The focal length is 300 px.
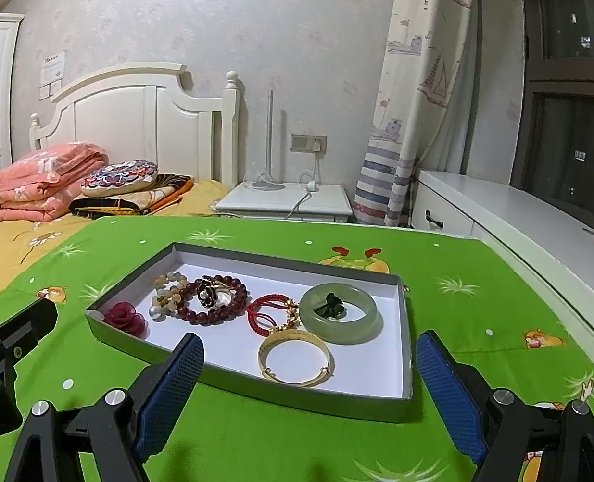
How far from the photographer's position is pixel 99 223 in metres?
0.519

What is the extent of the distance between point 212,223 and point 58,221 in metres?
1.023

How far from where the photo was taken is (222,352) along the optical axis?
0.244 meters

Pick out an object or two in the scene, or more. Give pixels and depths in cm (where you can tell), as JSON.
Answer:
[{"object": "black flower", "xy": [211, 299], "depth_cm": 29.1}, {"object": "red cord bracelet", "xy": [268, 311]}, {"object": "grey shallow box", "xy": [256, 385], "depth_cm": 19.0}, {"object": "gold bangle", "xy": [295, 357]}, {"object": "red fabric flower", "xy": [125, 317], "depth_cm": 24.5}, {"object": "white window counter", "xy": [549, 248]}]

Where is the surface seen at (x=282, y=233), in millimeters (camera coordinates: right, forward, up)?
(-25, 491, 13)

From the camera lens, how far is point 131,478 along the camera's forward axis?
0.041 metres

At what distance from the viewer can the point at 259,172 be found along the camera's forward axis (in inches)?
58.06

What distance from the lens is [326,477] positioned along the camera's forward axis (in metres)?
0.144

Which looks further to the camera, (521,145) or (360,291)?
(521,145)

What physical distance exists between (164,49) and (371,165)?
123.1cm

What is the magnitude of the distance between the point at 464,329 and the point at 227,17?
5.219 feet

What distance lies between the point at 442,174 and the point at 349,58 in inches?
30.51

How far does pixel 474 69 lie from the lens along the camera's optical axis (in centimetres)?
75.0

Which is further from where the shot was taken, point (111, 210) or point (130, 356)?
point (111, 210)

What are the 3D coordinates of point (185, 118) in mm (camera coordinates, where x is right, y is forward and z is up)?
(-565, 1342, 622)

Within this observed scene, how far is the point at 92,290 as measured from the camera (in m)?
0.313

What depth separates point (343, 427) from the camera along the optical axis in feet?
0.594

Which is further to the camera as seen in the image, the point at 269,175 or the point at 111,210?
the point at 269,175
